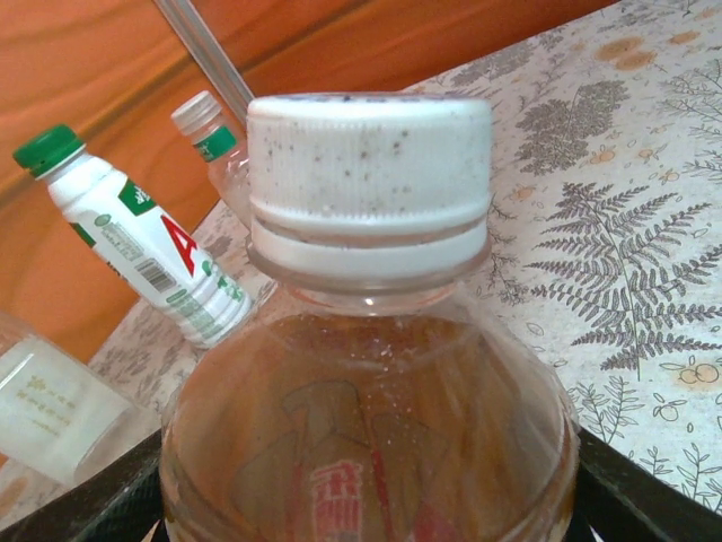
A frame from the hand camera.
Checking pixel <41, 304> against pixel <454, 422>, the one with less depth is pixel <454, 422>.
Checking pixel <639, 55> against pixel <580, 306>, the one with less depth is pixel <580, 306>.
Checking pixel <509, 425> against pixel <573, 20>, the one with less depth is pixel <509, 425>.
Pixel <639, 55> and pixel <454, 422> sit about 445 millimetres from each other.
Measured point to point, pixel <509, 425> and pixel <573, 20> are 586 millimetres apart.
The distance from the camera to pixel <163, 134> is 677 millimetres.
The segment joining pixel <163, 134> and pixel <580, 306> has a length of 654 millimetres.
